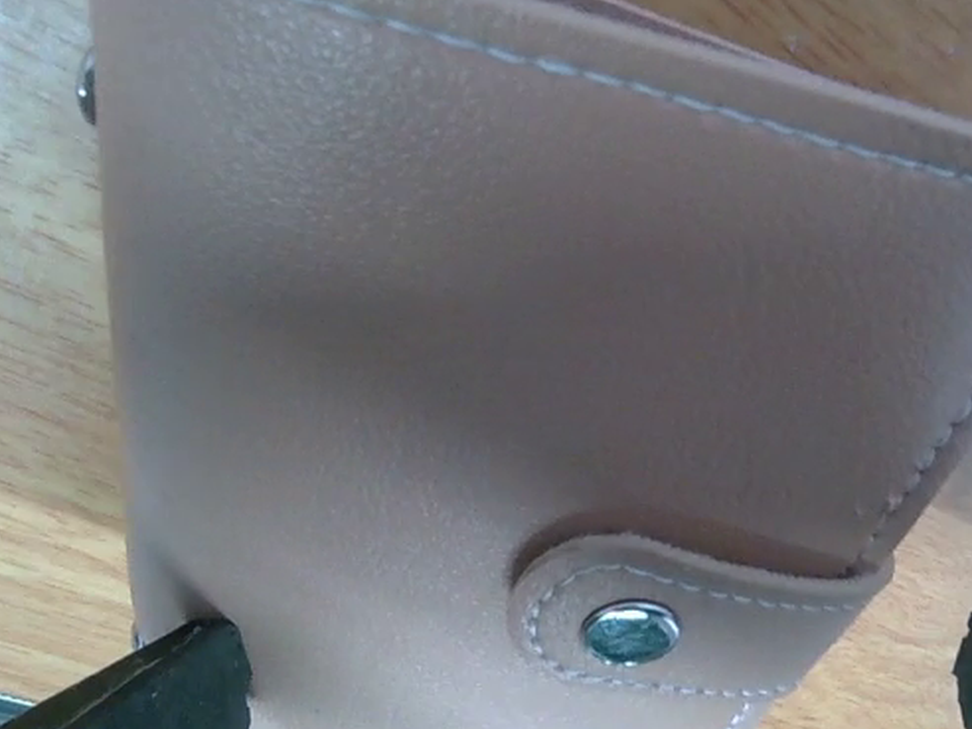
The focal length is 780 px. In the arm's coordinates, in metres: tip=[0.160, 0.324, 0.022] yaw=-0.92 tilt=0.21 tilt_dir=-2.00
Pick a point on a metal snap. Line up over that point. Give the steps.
Metal snap: at (631, 633)
Spot straight below the gripper: (600, 660)
Gap right in the picture ≈ 0.002 m
Gap up in the picture ≈ 0.016 m
Picture right, in the arm's axes = (cos(yaw), sin(yaw)) = (cos(-0.92), sin(-0.92)) = (0.606, -0.796)
Picture up, in the arm's axes = (-sin(yaw), cos(yaw)) = (0.796, 0.606)
Move = gap right × picture right + gap up × picture up = 0.002 × (0.606, -0.796) + 0.016 × (0.796, 0.606) = (0.014, 0.008) m
Target = tip + move = (0.160, 0.324) + (0.014, 0.008) = (0.174, 0.332) m
Distance to move = √(0.014² + 0.008²) = 0.016 m
Lined up before the move (within 0.02 m)? 0.016 < 0.02, so yes
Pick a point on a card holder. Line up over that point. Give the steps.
Card holder: at (562, 372)
Spot straight below the gripper: (600, 660)
Gap right in the picture ≈ -0.003 m
Gap up in the picture ≈ 0.047 m
Picture right, in the arm's axes = (cos(yaw), sin(yaw)) = (cos(-0.92), sin(-0.92)) = (0.606, -0.796)
Picture up, in the arm's axes = (-sin(yaw), cos(yaw)) = (0.796, 0.606)
Move = gap right × picture right + gap up × picture up = -0.003 × (0.606, -0.796) + 0.047 × (0.796, 0.606) = (0.036, 0.031) m
Target = tip + move = (0.160, 0.324) + (0.036, 0.031) = (0.196, 0.355) m
Distance to move = √(0.036² + 0.031²) = 0.048 m
Lined up before the move (within 0.02 m)? 0.048 ≥ 0.02, so no
